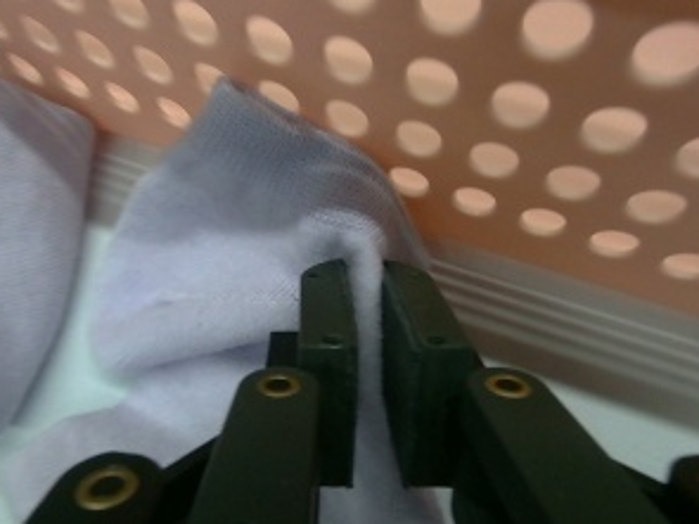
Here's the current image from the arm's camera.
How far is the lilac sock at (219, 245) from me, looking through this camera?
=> Close to 10.8 centimetres.
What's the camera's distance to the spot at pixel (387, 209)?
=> Around 10.1 centimetres.
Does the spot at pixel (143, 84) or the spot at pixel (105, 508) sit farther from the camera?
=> The spot at pixel (143, 84).
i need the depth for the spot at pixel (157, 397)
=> Depth: 9.8 centimetres.
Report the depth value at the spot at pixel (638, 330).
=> Estimated at 12.9 centimetres.
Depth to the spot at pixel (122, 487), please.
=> Close to 5.8 centimetres.
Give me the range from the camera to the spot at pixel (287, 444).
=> 6.0 centimetres from the camera.
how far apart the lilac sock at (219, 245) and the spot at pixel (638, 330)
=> ~10.2 centimetres
